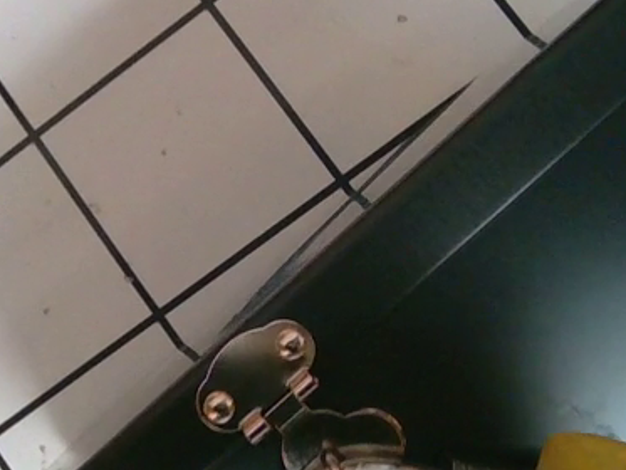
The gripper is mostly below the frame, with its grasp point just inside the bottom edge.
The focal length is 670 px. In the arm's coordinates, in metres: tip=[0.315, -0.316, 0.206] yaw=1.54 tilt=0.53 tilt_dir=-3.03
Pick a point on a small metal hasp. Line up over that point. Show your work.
Small metal hasp: pixel (260, 381)
Going straight down, the gripper lands at: (247, 427)
Error right in the picture ≈ 0.002 m
Error up in the picture ≈ 0.008 m
Picture right, in the arm's axes = (cos(yaw), sin(yaw)) = (cos(1.54), sin(1.54)) = (0.031, 1.000)
Picture up, in the arm's axes = (-sin(yaw), cos(yaw)) = (-1.000, 0.031)
Move = error right · picture right + error up · picture up = 0.002 · (0.031, 1.000) + 0.008 · (-1.000, 0.031) = (-0.008, 0.002) m
Goal = tip + move = (0.315, -0.316) + (-0.008, 0.002) = (0.307, -0.314) m
Length of the move = √((-0.008)² + 0.002²) = 0.008 m
Already lined up (within 0.02 m)? 0.008 < 0.02, so yes
